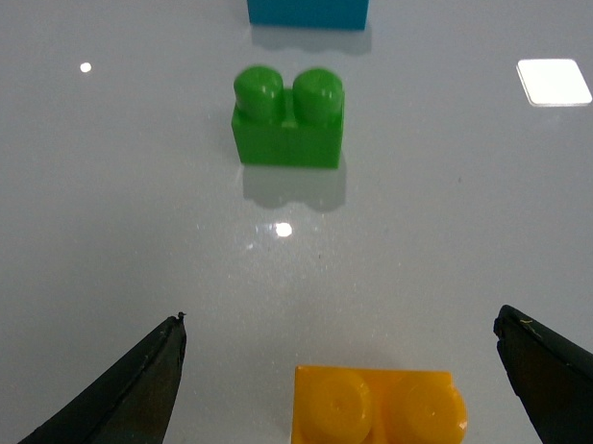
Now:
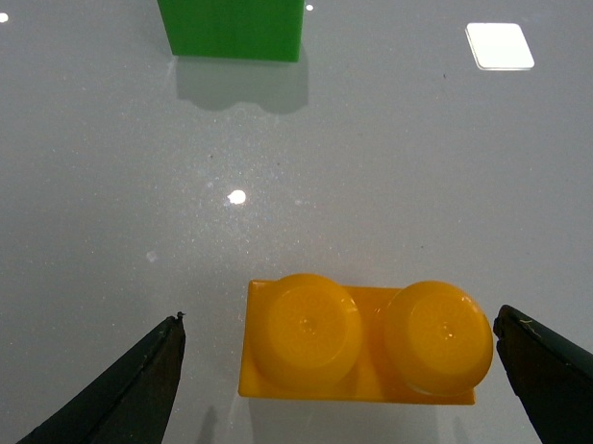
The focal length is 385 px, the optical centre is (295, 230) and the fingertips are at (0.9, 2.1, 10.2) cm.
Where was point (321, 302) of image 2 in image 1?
[345, 390]
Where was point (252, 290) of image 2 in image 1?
[298, 374]
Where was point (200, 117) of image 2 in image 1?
[260, 215]
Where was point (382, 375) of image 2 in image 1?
[390, 437]
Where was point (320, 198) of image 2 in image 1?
[352, 286]
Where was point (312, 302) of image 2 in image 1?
[339, 389]
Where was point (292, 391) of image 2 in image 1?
out of view
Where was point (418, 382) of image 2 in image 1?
out of view
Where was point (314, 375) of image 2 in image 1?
[340, 439]
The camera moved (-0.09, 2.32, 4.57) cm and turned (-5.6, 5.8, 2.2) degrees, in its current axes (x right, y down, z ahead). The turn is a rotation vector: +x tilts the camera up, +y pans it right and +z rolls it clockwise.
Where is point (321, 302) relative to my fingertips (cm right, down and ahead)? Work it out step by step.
Match in image 1: (345, 390)
Lens distortion: small
Without the rotation = (345, 390) rotated by (5.6, -5.8, -2.2) degrees = (310, 345)
Shift in y = 345 - 302 = 43 px
Pixels from centre = 345 - 230 = 115 px
Depth = (focal length * move down - pixels from centre * move ahead) / shift = (385 * 2.32 - 115 * 4.57) / 43 = (893.2 - 525.55) / 43 = 367.65 / 43 = 8.5 cm
Right of the camera = (x - centre x) * depth / focal length = (321 - 295) * 8.5 / 385 = 0.6 cm
Down from the camera = (y - centre y) * depth / focal length = (302 - 230) * 8.5 / 385 = 1.6 cm
Offset = (right, down, depth) - fingertips = (0.6, 1.6, 8.5) - (0.9, 2.1, 10.2) = (-0.3, -0.5, -1.7) cm
Between the fingers? maybe
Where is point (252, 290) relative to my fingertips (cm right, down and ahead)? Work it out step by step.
Match in image 1: (298, 374)
Lens distortion: small
Without the rotation = (298, 374) rotated by (5.6, -5.8, -2.2) degrees = (264, 333)
Shift in y = 333 - 290 = 43 px
Pixels from centre = 333 - 230 = 103 px
Depth = (focal length * move down - pixels from centre * move ahead) / shift = (385 * 2.32 - 103 * 4.57) / 43 = (893.2 - 470.71) / 43 = 422.49 / 43 = 9.8 cm
Right of the camera = (x - centre x) * depth / focal length = (252 - 295) * 9.8 / 385 = -1.1 cm
Down from the camera = (y - centre y) * depth / focal length = (290 - 230) * 9.8 / 385 = 1.5 cm
Offset = (right, down, depth) - fingertips = (-1.1, 1.5, 9.8) - (0.9, 2.1, 10.2) = (-2.0, -0.6, -0.4) cm
Between the fingers? maybe
